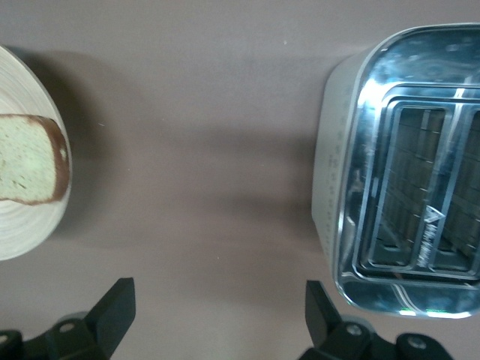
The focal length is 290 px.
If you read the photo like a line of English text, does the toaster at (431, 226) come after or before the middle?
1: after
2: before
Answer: 1
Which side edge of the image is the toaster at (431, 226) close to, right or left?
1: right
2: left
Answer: 1
